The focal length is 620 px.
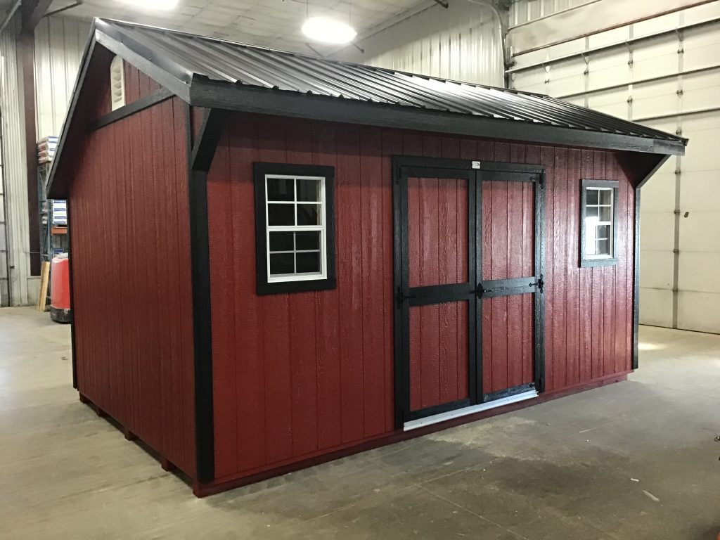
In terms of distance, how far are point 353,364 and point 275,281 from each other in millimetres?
969

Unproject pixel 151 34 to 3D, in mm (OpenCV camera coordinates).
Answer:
(-1633, -1843, 4887)

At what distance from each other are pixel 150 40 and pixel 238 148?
3.95 ft

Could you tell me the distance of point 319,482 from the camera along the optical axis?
430 centimetres

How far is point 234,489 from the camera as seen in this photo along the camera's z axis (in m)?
4.21

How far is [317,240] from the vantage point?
4.65 metres

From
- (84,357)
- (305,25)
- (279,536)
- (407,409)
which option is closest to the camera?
(279,536)

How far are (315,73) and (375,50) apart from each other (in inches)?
452

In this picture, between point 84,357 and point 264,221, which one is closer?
point 264,221

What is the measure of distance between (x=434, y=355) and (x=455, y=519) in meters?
1.79

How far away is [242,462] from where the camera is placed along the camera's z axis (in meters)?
4.27

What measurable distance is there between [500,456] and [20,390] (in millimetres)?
5234

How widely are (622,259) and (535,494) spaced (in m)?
3.80

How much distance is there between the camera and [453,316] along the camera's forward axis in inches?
216

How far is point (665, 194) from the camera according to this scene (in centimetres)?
1027

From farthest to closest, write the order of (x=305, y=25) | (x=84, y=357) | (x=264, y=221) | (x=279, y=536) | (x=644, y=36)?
(x=305, y=25) → (x=644, y=36) → (x=84, y=357) → (x=264, y=221) → (x=279, y=536)

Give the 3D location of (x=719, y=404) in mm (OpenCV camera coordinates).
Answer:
(3520, 1318, 6105)

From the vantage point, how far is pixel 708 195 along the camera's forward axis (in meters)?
9.68

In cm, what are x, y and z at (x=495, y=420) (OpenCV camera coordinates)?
(122, 136, 564)

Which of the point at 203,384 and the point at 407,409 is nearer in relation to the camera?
the point at 203,384

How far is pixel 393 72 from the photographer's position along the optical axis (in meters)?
6.25

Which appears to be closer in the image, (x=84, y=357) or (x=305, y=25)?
(x=84, y=357)

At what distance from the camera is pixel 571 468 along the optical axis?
452 centimetres
